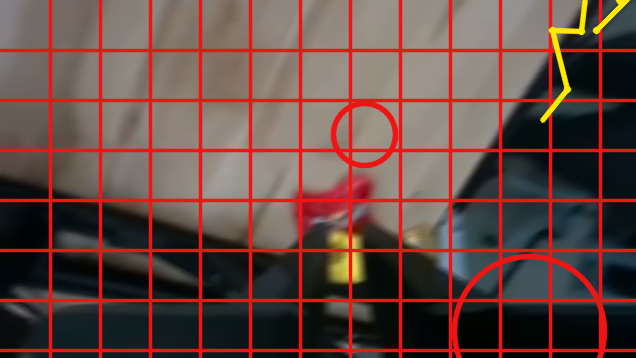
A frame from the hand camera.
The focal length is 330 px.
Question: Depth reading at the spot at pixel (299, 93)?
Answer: 272 mm

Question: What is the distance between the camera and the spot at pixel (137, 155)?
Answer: 261 mm

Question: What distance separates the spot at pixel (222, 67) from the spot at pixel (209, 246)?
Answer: 146 mm

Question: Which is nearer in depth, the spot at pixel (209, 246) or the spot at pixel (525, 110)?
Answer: The spot at pixel (209, 246)

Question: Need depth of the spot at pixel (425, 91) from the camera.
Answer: 301 mm

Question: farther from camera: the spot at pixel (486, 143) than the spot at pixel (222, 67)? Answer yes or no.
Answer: Yes

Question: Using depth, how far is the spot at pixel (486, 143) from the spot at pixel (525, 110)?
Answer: 49 mm

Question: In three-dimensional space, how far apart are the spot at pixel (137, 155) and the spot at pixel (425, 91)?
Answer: 251 mm

